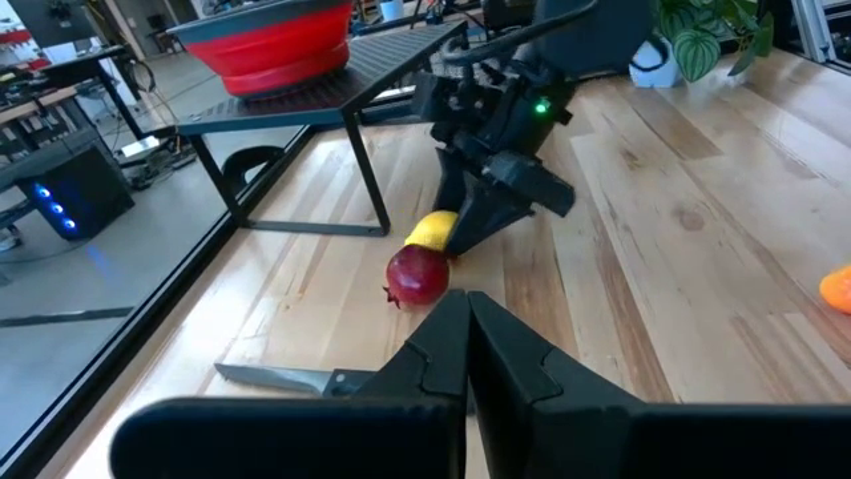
is the red fruit at x=418, y=268 thinner than 20 millimeters across
(yes/no)
no
Camera distance of the red fruit at x=418, y=268 in mm? Roughly is fine. Tell me briefly.
About 318 millimeters from the camera.
